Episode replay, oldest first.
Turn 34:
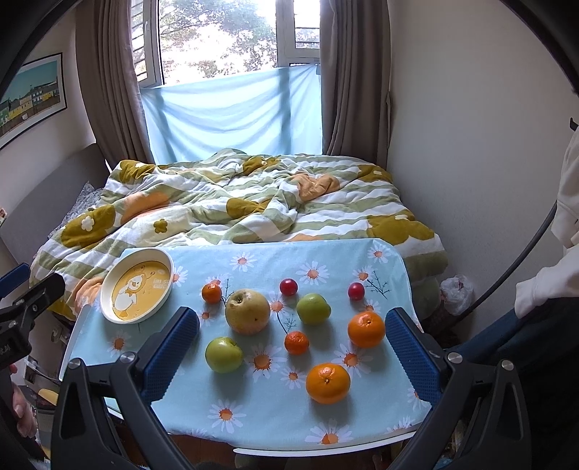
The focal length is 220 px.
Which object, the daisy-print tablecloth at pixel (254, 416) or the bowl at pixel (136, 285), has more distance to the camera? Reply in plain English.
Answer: Given the daisy-print tablecloth at pixel (254, 416) and the bowl at pixel (136, 285), the farther one from the lens is the bowl.
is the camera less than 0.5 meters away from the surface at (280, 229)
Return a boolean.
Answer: False
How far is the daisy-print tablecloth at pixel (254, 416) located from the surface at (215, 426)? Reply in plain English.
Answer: The direct distance between the daisy-print tablecloth at pixel (254, 416) and the surface at (215, 426) works out to 0.058 meters.
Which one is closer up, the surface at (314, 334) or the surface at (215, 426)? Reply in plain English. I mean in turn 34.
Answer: Comparing the surface at (314, 334) and the surface at (215, 426), the smaller distance from the camera belongs to the surface at (215, 426).
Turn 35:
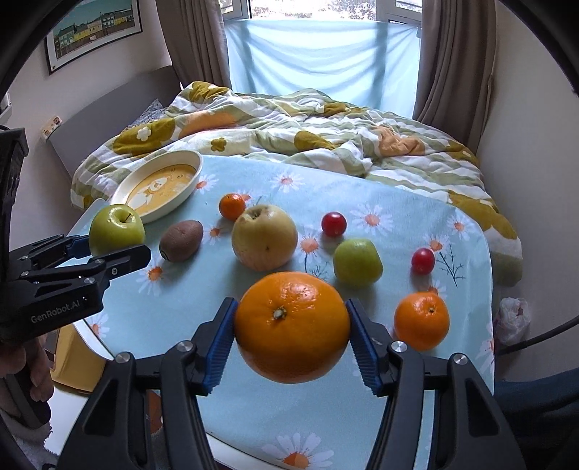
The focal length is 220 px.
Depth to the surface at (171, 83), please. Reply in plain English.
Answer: Measured from the camera, the surface at (171, 83) is 1.163 meters away.
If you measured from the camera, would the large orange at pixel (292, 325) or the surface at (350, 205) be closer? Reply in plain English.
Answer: Comparing the large orange at pixel (292, 325) with the surface at (350, 205), the nearer to the camera is the large orange at pixel (292, 325).
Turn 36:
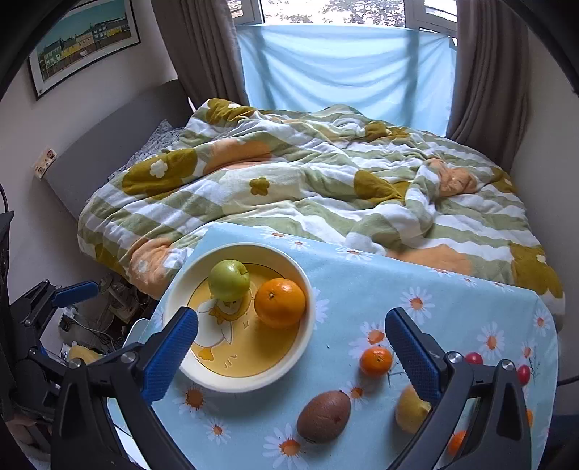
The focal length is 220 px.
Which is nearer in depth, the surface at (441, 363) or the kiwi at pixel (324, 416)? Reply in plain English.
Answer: Depth-wise, of the surface at (441, 363) and the kiwi at pixel (324, 416), the nearer is the surface at (441, 363).
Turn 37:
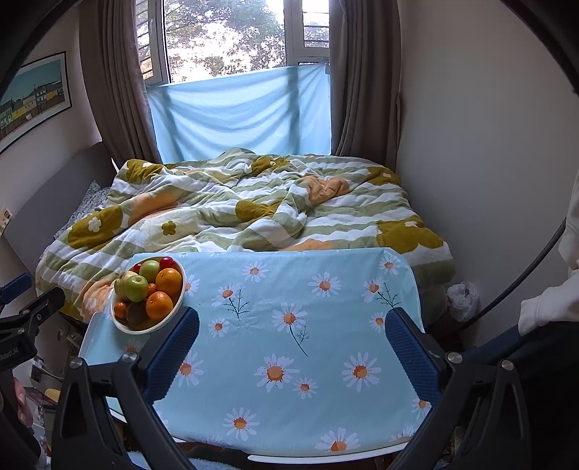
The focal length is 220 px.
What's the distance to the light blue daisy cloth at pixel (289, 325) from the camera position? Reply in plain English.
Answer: In camera coordinates, the light blue daisy cloth at pixel (289, 325) has a depth of 0.370 meters.
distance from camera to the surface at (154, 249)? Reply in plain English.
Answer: Measured from the camera, the surface at (154, 249) is 0.784 meters away.
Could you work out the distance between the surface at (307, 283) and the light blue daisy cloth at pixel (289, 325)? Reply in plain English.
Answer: Straight-line distance, the surface at (307, 283) to the light blue daisy cloth at pixel (289, 325): 0.098 meters.
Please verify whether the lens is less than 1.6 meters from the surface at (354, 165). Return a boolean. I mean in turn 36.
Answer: True
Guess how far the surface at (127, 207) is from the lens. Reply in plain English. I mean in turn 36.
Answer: The z-distance from the camera to the surface at (127, 207) is 0.684 meters.
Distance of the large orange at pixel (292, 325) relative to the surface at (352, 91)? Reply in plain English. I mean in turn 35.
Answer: Straight-line distance, the surface at (352, 91) to the large orange at pixel (292, 325): 1.563 meters.
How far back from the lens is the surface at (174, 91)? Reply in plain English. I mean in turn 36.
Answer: The depth of the surface at (174, 91) is 1.066 meters.
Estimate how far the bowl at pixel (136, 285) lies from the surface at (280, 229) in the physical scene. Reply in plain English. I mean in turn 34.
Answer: A straight line from the surface at (280, 229) to the bowl at pixel (136, 285) would be 0.508 meters long.
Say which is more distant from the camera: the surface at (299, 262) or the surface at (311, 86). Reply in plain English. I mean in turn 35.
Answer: Between the surface at (299, 262) and the surface at (311, 86), the greater distance from the camera belongs to the surface at (311, 86).
